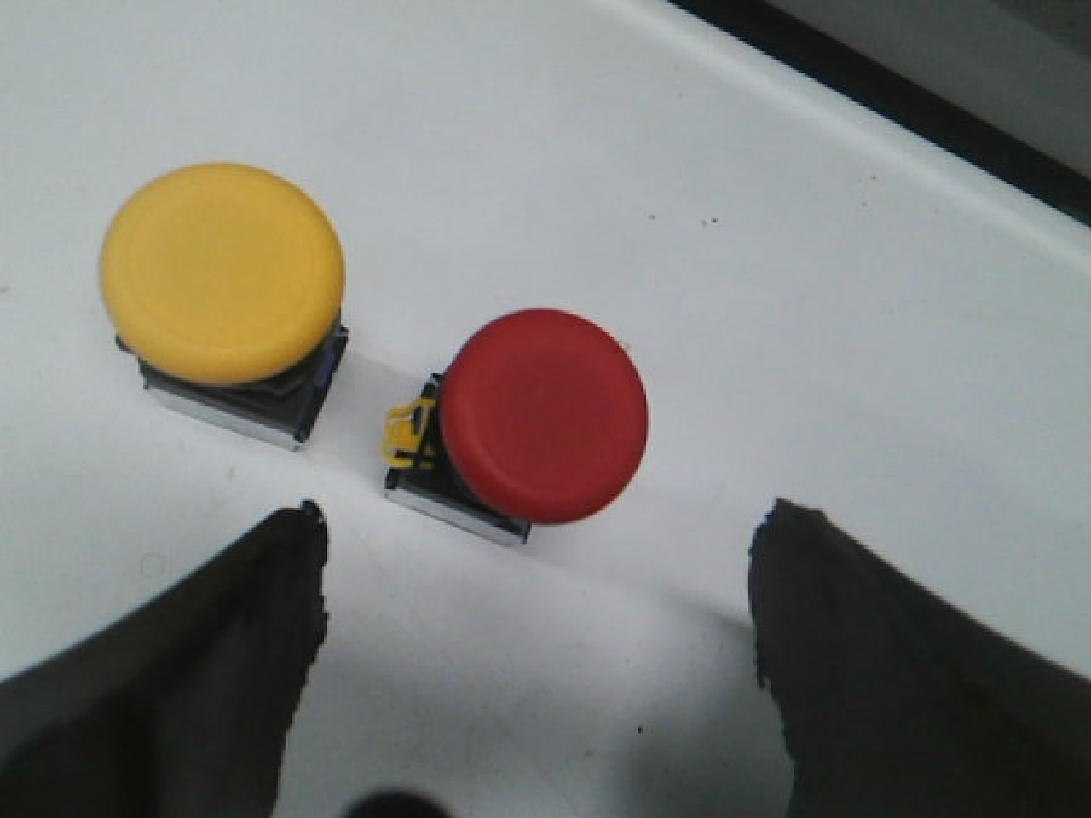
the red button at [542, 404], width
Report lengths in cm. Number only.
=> 3.7
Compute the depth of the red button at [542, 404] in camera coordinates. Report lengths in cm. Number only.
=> 14.7
